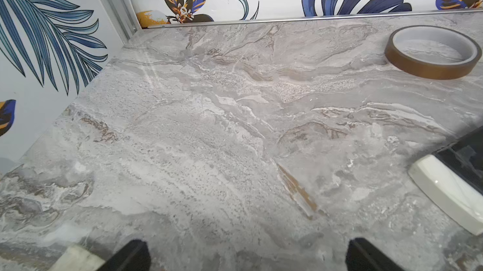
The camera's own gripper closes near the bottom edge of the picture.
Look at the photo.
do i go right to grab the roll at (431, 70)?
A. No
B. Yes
B
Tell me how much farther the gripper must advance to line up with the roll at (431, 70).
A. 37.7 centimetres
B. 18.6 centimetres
B
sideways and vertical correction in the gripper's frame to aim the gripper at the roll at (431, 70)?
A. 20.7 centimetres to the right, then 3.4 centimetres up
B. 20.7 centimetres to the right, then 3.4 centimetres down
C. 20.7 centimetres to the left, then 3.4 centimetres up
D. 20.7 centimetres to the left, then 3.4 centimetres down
A
